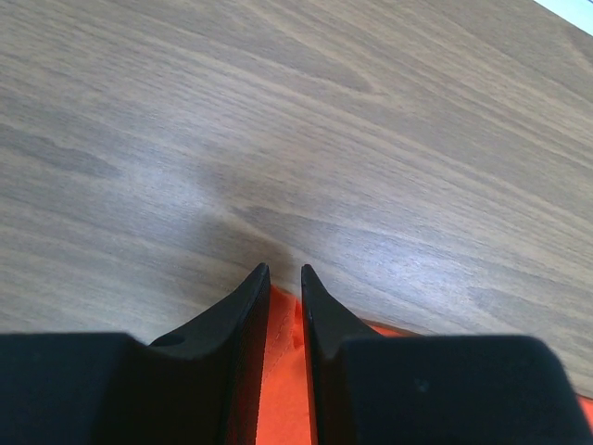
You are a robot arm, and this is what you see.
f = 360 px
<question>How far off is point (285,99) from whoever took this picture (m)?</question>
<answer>~0.157 m</answer>
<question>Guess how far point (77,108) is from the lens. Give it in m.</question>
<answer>~0.145 m</answer>
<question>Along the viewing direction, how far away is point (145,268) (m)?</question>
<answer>~0.156 m</answer>
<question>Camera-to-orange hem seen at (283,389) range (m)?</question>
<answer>~0.171 m</answer>
